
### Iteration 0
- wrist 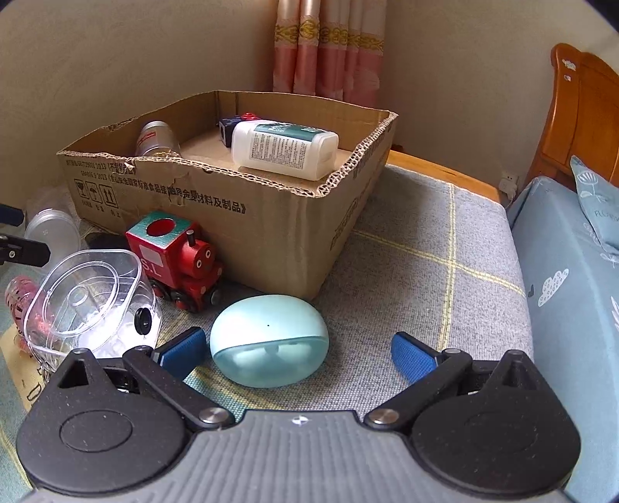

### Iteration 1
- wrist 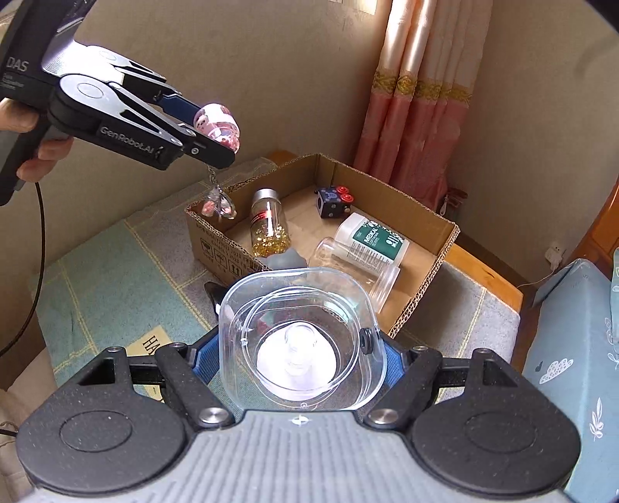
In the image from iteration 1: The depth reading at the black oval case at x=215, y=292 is 0.313 meters.
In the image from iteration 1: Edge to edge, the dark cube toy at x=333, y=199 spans 0.053 meters.
